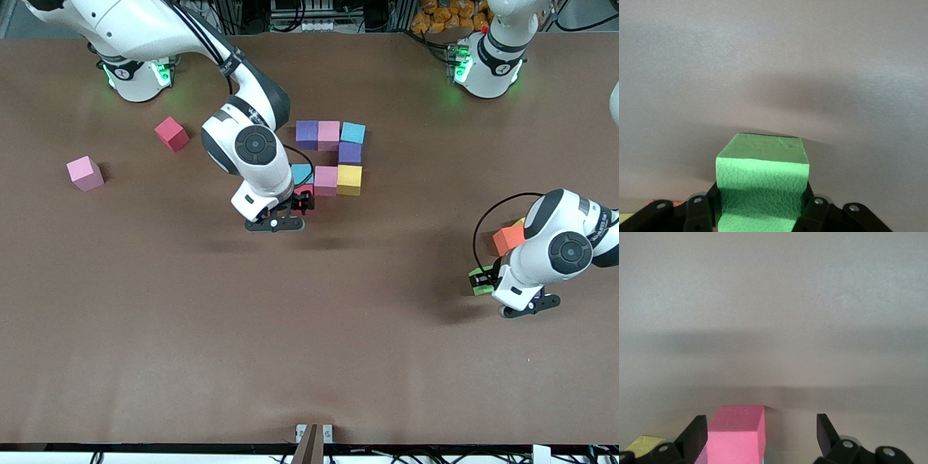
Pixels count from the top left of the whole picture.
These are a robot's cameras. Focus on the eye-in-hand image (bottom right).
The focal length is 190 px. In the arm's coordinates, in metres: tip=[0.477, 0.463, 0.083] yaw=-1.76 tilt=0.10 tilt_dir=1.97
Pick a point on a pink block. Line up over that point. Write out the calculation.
Pink block: at (737, 434)
Where the gripper would land: (771, 382)
Error right in the image ≈ -0.029 m
Error up in the image ≈ -0.031 m
Image right, in the arm's axes = (cos(yaw), sin(yaw)) = (cos(-1.76), sin(-1.76)) = (-0.188, -0.982)
Image up, in the arm's axes = (-sin(yaw), cos(yaw)) = (0.982, -0.188)
Move = error right × image right + error up × image up = -0.029 × (-0.188, -0.982) + (-0.031) × (0.982, -0.188) = (-0.025, 0.034) m
New position = tip + move = (0.477, 0.463) + (-0.025, 0.034) = (0.452, 0.497) m
Distance to move = √((-0.025)² + 0.034²) = 0.042 m
Lined up to begin with (within 0.02 m)? 0.042 ≥ 0.02, so no
